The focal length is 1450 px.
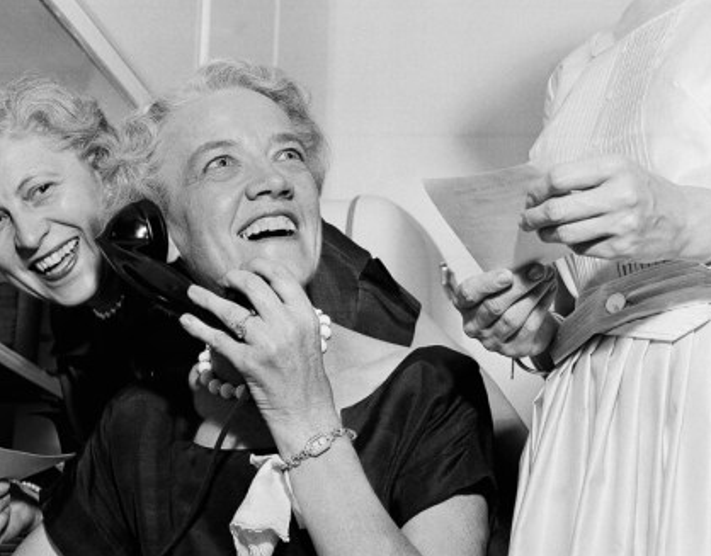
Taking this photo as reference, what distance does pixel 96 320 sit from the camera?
5.74ft

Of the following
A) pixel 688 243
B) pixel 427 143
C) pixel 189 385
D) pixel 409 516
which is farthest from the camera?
pixel 427 143

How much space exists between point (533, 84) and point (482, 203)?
222cm

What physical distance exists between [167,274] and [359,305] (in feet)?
0.87

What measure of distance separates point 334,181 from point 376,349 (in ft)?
6.14

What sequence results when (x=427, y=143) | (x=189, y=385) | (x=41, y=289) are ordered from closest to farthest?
(x=189, y=385) < (x=41, y=289) < (x=427, y=143)

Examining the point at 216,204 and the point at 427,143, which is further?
the point at 427,143

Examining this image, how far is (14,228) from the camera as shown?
5.70ft

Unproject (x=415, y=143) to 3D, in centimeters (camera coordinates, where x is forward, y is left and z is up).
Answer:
(317, -13, 29)

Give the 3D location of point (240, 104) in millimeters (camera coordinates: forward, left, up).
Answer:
(1425, 113, 171)

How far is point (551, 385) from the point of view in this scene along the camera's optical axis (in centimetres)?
114

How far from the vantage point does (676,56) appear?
3.71ft

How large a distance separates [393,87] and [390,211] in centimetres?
99

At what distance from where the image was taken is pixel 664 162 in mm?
1101

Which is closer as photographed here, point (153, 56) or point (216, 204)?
point (216, 204)

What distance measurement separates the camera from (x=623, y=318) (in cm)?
109

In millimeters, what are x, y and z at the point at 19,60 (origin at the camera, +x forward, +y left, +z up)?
(2059, 479, 311)

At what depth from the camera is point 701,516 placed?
97 centimetres

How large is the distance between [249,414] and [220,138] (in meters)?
0.28

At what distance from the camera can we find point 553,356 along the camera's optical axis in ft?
3.84

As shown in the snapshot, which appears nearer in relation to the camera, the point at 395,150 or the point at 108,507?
the point at 108,507

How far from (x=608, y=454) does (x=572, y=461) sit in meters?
0.04

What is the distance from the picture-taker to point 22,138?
69.0 inches
